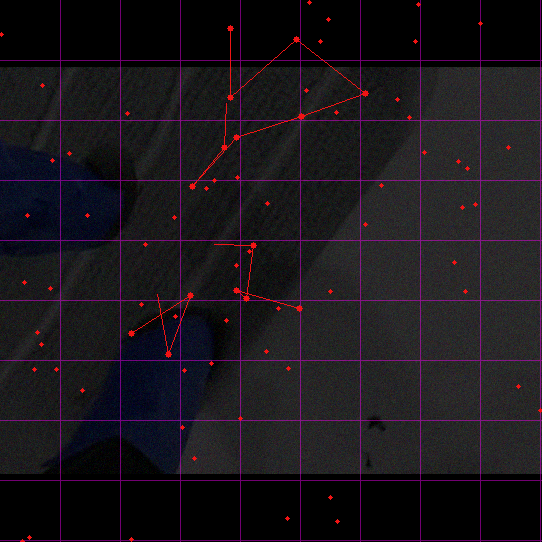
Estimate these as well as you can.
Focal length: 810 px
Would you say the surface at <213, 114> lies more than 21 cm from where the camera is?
no
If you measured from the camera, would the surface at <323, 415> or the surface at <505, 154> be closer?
surface at <505, 154>
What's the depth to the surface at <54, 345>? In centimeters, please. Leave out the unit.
17.8
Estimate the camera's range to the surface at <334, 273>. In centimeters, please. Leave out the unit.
16.0
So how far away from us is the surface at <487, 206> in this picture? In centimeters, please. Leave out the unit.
14.5
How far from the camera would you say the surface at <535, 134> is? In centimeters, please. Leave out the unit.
13.9
